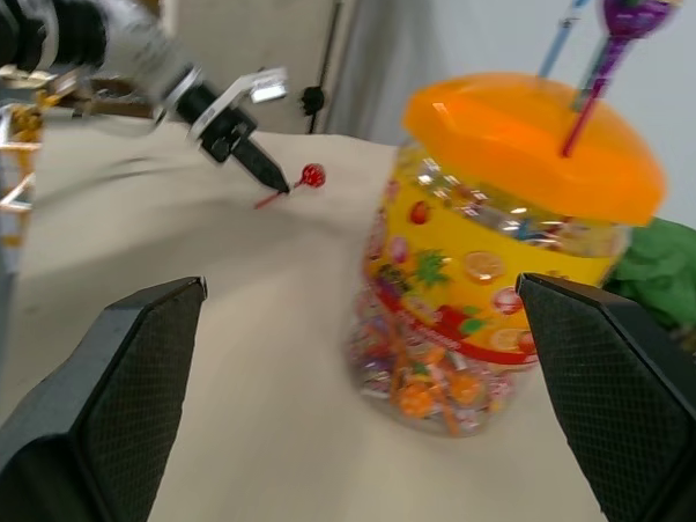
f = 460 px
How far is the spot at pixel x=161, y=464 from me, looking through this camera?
3.0in

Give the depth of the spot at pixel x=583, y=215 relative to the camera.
9.2in

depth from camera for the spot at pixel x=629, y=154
9.3in

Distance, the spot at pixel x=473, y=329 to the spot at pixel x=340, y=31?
35.4in

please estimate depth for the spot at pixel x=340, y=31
38.8in

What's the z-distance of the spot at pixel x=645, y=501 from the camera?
2.5in

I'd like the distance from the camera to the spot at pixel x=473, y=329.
10.6in

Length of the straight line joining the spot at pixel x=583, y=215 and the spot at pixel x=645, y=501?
7.7in

